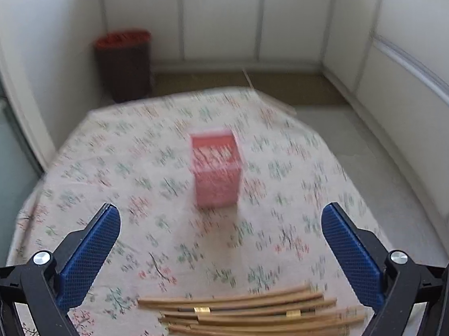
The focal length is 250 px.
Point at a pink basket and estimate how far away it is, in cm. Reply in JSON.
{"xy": [214, 185], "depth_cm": 36.2}
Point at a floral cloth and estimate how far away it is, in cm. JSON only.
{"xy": [127, 156], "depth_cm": 48.3}
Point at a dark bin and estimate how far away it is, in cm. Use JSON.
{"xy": [122, 55], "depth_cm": 92.3}
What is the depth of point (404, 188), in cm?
74.7
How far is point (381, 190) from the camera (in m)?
0.742
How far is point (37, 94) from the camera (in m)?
0.566
